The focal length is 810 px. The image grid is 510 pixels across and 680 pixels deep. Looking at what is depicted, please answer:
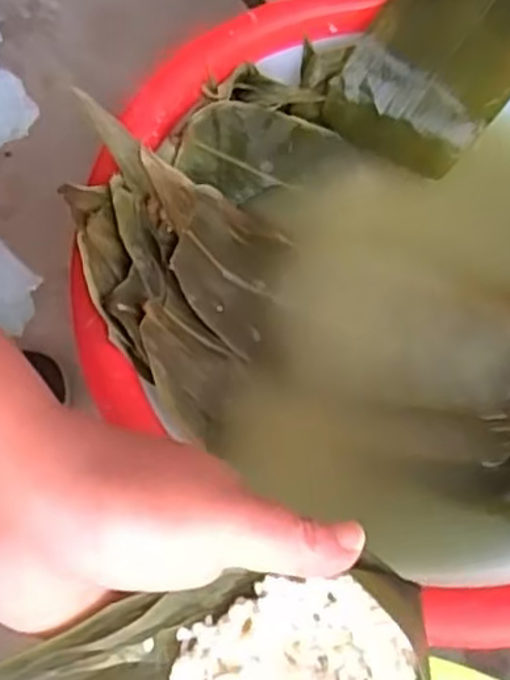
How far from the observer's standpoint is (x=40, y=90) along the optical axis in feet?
3.158

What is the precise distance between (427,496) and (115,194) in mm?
231

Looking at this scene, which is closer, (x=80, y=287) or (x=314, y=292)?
(x=80, y=287)

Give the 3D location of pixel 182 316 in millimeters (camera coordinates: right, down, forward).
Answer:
(-41, -14, 451)

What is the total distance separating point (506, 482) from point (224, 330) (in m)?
0.170

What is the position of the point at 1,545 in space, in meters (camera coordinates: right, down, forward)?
(-0.076, 0.060, 0.250)

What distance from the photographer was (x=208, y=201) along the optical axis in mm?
455

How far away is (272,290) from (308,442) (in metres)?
0.089

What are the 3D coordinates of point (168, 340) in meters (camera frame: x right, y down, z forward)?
(-0.045, -0.001, 0.429)

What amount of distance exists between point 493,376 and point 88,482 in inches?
11.22

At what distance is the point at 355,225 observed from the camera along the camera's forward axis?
1.669ft

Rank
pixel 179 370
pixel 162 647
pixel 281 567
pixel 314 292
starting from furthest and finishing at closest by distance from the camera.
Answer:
pixel 314 292 > pixel 179 370 > pixel 162 647 > pixel 281 567

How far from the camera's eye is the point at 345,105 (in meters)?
0.490

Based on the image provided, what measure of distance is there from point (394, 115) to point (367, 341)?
0.141 metres

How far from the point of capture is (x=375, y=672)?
312mm

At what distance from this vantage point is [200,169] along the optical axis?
47.2 cm

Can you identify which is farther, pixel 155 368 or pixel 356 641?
pixel 155 368

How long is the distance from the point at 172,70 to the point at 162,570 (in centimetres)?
29.5

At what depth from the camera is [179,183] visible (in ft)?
1.421

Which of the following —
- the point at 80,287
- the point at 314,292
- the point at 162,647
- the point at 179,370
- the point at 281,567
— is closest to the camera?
the point at 281,567

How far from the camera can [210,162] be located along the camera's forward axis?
47.4 cm

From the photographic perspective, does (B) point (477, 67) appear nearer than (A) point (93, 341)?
No

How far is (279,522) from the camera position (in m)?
0.270
